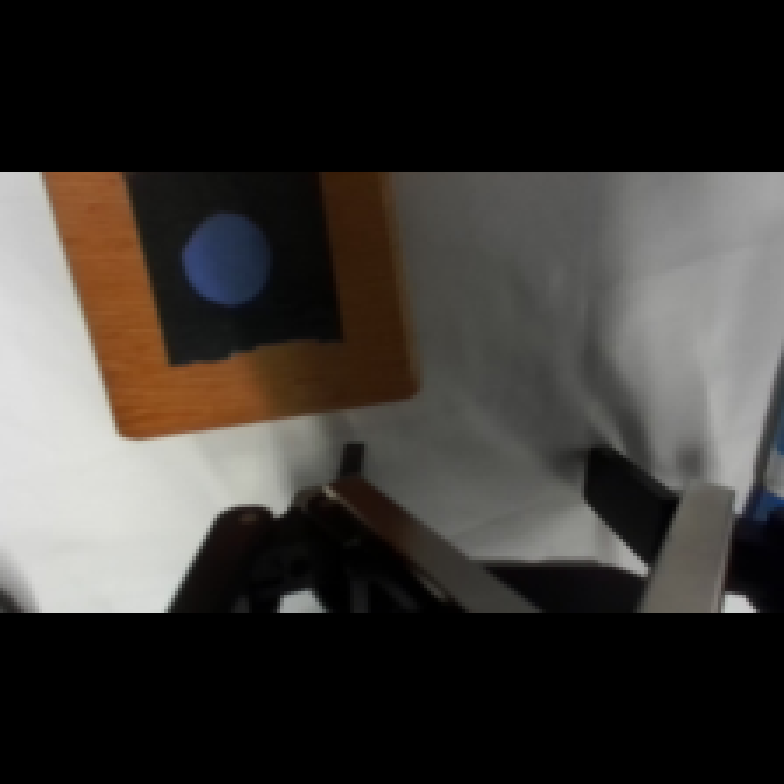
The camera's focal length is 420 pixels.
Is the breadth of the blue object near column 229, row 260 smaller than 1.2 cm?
No
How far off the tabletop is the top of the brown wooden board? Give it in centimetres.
It reaches 3.7 cm.
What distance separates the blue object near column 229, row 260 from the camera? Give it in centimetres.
10.8 cm or so.
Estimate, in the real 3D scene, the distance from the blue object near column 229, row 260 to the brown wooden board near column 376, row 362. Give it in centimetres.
Close to 4.5 cm.
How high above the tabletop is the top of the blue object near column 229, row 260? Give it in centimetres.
Its top is 3.6 cm up.
